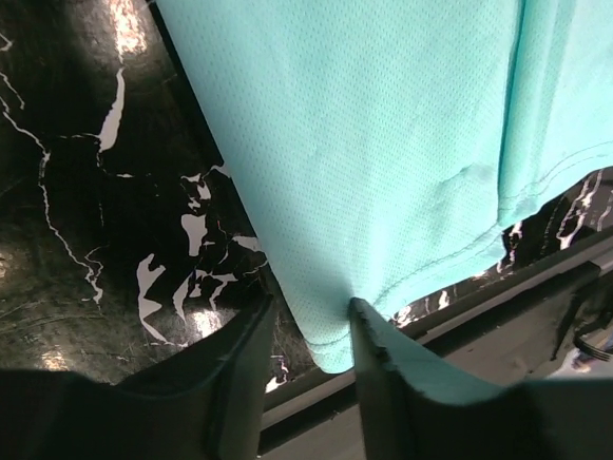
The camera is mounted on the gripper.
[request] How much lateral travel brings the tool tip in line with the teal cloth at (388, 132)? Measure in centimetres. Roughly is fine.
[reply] 3 cm to the right
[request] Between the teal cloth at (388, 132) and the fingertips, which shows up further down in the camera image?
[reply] the fingertips
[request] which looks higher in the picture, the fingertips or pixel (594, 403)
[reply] the fingertips
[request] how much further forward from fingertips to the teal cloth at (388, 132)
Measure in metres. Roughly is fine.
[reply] 0.04 m
